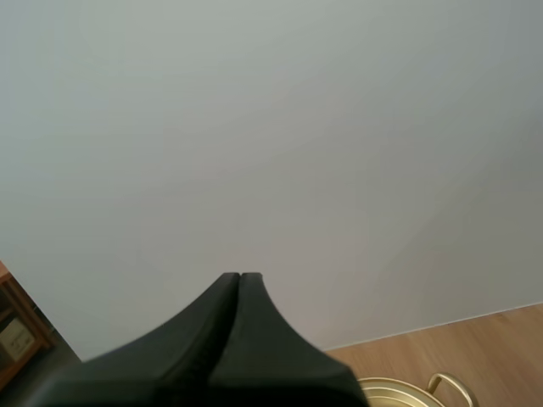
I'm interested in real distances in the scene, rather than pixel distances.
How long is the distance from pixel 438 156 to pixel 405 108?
72 millimetres

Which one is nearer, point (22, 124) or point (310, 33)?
point (310, 33)

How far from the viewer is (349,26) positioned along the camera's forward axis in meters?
0.339

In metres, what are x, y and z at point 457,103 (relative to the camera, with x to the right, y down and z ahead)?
(0.202, -0.111, 0.368)

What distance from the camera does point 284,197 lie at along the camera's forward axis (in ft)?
1.373

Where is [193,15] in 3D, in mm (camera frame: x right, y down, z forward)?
(-87, -193, 336)

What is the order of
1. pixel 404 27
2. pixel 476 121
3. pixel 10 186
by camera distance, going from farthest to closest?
pixel 10 186 → pixel 476 121 → pixel 404 27

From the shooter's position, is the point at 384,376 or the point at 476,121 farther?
the point at 384,376

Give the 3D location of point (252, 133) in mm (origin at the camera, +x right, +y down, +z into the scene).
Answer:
(-29, -81, 385)

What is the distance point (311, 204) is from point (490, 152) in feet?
0.726

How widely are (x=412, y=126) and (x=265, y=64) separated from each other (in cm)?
18.1

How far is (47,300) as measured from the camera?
501 mm

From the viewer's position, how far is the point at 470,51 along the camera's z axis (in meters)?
0.346

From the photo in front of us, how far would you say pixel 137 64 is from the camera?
0.355m

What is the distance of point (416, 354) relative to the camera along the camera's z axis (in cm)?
46.2

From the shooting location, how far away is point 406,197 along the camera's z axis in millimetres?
414

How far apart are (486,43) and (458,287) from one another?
0.317 metres

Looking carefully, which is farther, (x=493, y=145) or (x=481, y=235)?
(x=481, y=235)

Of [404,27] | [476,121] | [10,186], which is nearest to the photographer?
[404,27]

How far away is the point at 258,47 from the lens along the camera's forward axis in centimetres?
34.8

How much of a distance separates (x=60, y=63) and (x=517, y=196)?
557 millimetres

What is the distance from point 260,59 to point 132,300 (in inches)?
15.36

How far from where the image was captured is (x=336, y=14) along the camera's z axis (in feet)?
1.100
